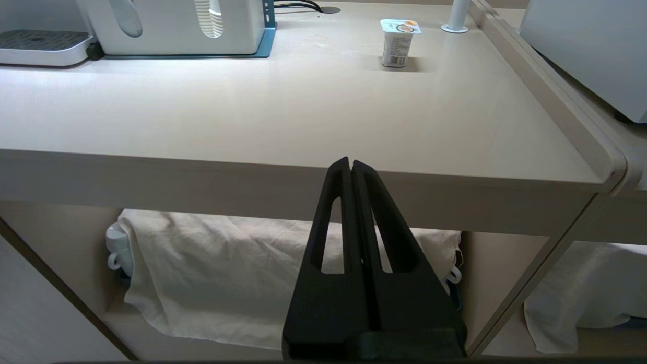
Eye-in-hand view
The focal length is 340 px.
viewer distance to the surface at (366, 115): 471 millimetres.
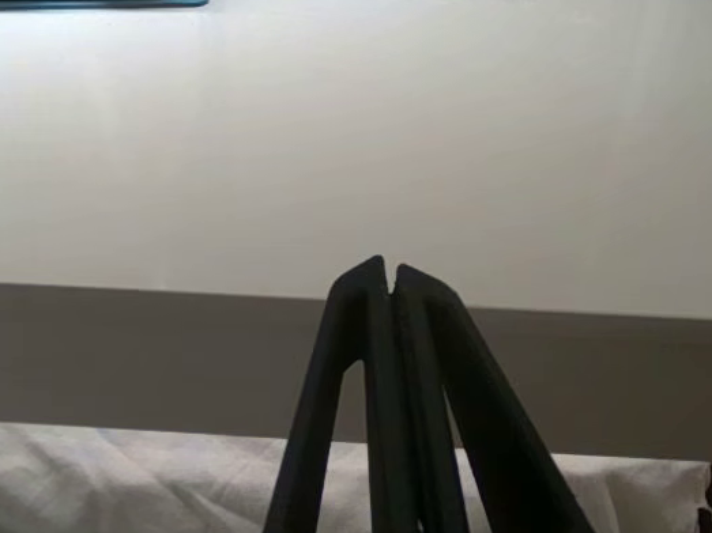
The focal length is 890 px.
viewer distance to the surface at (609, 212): 438 millimetres.
